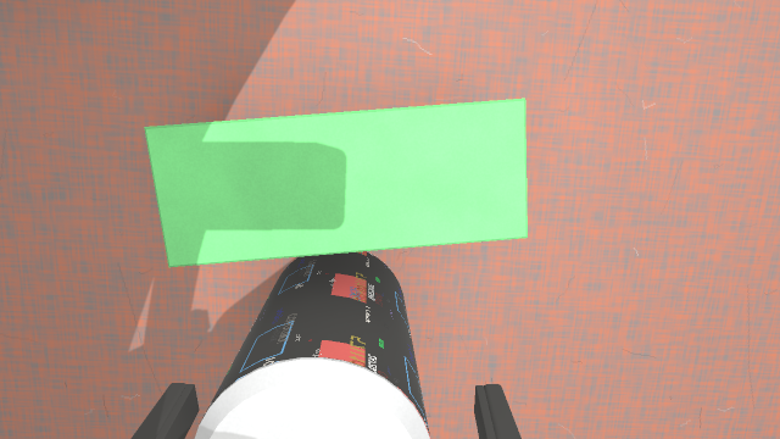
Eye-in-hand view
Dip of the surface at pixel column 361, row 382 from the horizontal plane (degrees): 45
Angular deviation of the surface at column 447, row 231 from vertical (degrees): 90
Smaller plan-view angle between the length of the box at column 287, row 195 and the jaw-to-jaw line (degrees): 4
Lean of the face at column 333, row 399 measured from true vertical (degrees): 90
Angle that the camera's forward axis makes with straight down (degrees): 12
